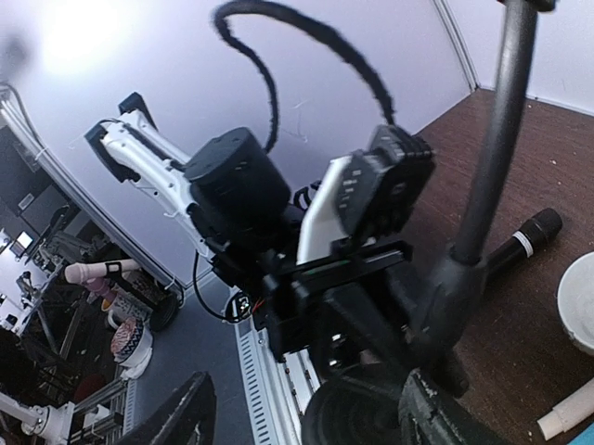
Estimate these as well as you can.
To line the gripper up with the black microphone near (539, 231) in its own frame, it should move 30.6 cm right and 5.7 cm down.
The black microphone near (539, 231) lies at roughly 32.7 cm from the camera.
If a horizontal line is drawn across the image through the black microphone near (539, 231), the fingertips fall below it.
